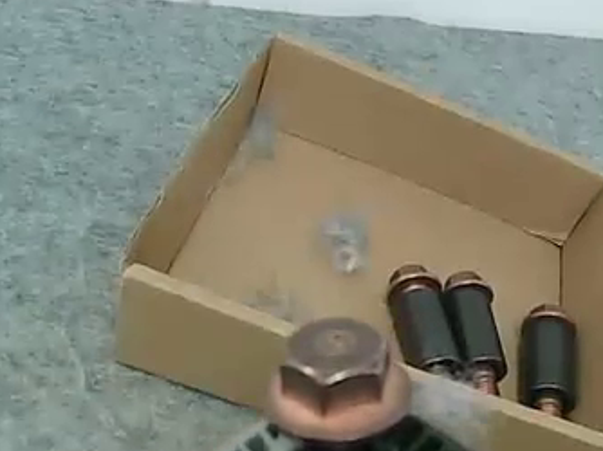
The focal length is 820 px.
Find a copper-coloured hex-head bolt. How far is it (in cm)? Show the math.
Location: (340, 390)
Edge pixels: (273, 379), (408, 379)
Span in the image = 408 - 273 = 135 px
Actual span ≈ 2.1 cm
Depth = focal length · actual span / span in the image = 820 · 2.1 / 135 = 12.8 cm
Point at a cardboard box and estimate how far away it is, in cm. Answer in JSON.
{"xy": [454, 192], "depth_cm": 45.8}
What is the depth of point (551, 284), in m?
0.444
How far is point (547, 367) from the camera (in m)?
0.360
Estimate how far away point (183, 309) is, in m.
0.290
